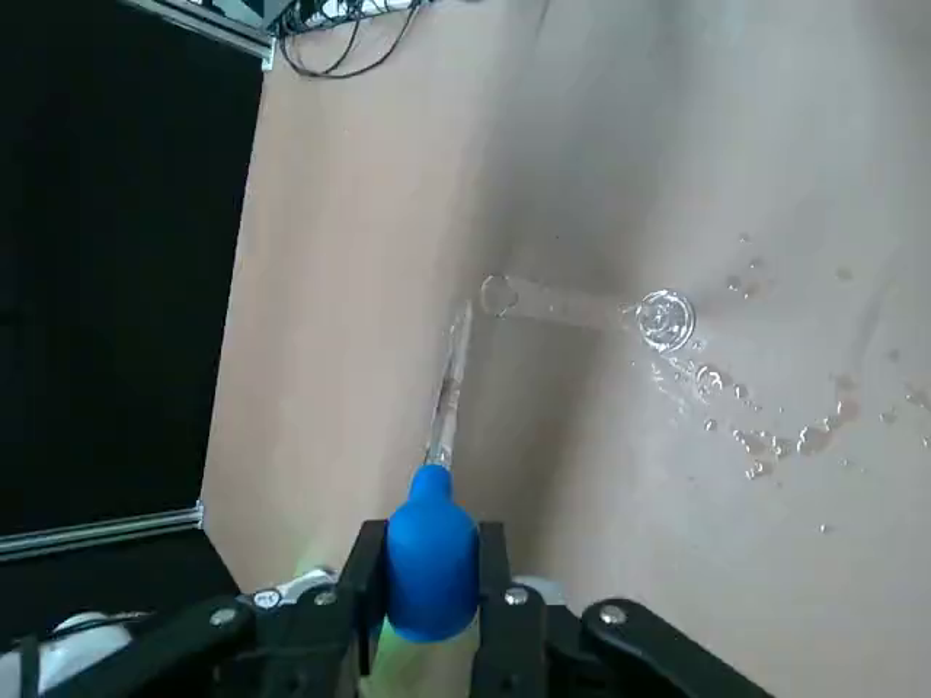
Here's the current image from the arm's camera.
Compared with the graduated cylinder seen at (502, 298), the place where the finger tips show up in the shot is lower.
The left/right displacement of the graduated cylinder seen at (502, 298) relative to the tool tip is 0.031 m right.
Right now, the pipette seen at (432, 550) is 0.024 m from the gripper tips.
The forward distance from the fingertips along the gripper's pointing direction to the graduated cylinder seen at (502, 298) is 0.233 m.
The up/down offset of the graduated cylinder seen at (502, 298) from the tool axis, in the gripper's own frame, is 0.064 m up.
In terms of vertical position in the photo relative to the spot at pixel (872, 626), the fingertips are further up.
